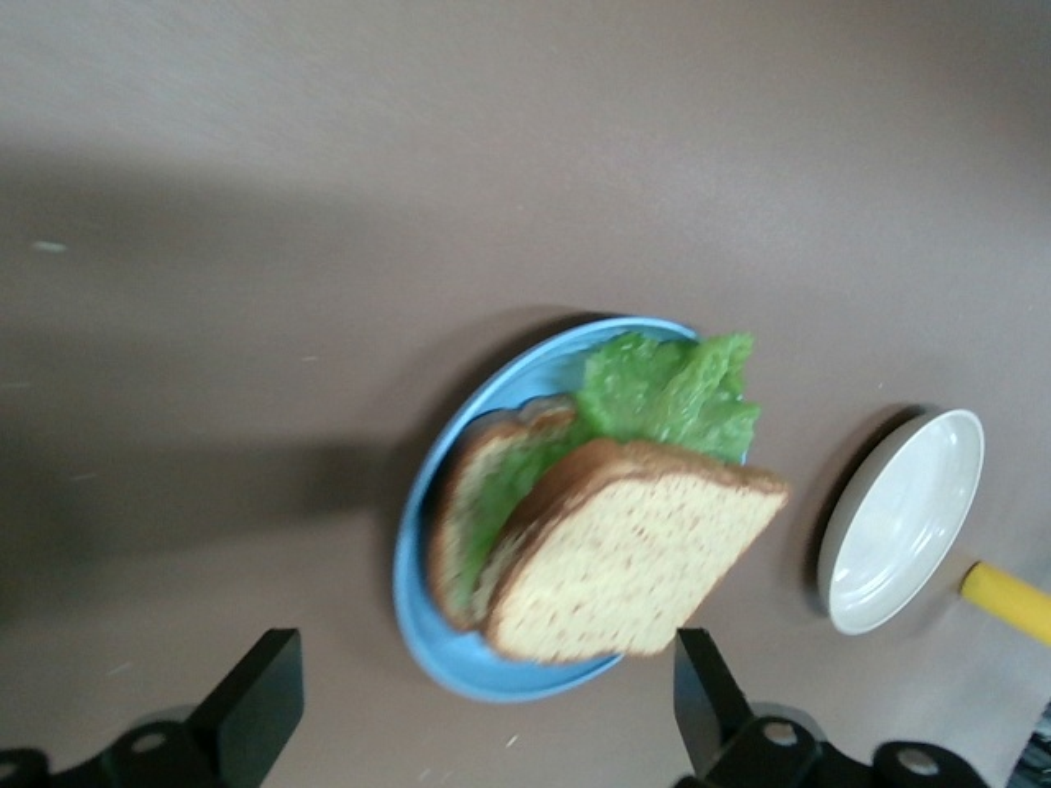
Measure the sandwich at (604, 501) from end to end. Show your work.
Physical span ≈ 15.4 cm
Edges: (427, 545), (751, 466)
Apparent span = √((751 − 427)² + (545 − 466)²) = 333 px
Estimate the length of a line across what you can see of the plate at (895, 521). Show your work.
Physical span ≈ 19.8 cm
Edges: (834, 623), (961, 410)
Apparent span = √((961 − 834)² + (623 − 410)²) = 248 px
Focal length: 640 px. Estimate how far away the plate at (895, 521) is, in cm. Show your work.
Depth = focal length × physical span / apparent span = 640 × 19.8 / 248 = 51.1 cm
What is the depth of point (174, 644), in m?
0.240
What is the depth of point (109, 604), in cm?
22.1
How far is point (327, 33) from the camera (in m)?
0.198
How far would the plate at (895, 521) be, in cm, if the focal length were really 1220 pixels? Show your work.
Depth = focal length × physical span / apparent span = 1220 × 19.8 / 248 = 97.4 cm
